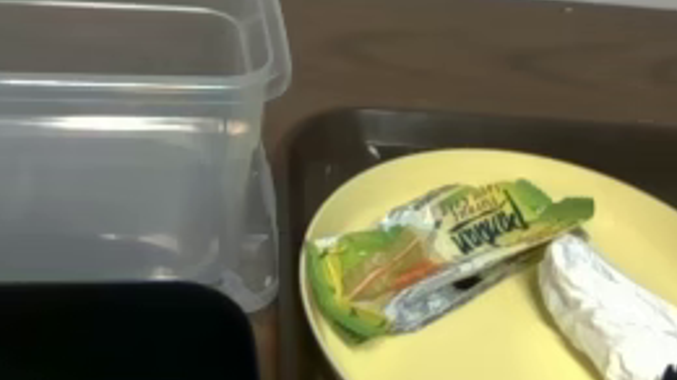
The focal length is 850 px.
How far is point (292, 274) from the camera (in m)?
0.34
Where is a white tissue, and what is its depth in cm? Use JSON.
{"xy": [634, 331], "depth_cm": 29.8}
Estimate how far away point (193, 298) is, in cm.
28.0
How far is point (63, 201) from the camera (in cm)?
31.7
